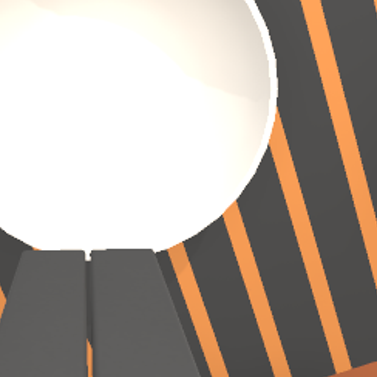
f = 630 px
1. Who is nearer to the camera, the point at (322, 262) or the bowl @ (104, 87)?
the bowl @ (104, 87)
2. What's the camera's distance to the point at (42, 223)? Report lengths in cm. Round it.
30 cm
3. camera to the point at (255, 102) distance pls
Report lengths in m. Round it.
0.29 m
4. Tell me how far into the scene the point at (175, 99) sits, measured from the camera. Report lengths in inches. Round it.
12 in
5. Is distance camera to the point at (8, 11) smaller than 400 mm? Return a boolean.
true
